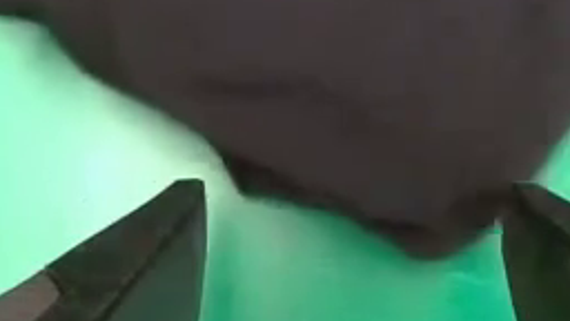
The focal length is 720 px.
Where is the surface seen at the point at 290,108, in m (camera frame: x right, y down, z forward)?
(0.001, -0.009, 0.125)

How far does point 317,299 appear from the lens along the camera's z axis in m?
0.125

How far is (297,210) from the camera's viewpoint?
5.03 inches

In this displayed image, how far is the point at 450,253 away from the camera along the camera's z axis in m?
0.125

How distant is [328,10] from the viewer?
4.92 inches

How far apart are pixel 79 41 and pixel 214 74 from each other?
0.027m

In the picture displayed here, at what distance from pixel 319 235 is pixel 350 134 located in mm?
18

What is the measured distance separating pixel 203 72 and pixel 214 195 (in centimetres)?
2.2

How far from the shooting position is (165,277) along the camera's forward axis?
0.083m

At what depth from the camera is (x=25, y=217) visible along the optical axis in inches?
5.07

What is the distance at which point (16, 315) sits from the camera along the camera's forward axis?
0.216ft

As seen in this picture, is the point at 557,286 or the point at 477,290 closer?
the point at 557,286

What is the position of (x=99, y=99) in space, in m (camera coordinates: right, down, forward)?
(-0.034, -0.011, 0.131)

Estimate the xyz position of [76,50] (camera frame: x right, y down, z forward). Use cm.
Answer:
(-3.9, -2.0, 13.1)

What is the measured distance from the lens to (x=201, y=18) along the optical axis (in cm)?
12.5

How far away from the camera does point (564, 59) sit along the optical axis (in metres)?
0.124

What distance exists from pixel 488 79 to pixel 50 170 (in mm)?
79

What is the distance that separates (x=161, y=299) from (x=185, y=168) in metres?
0.049

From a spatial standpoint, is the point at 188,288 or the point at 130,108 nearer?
the point at 188,288

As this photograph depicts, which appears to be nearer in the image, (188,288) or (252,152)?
(188,288)

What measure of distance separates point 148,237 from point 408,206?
53 millimetres
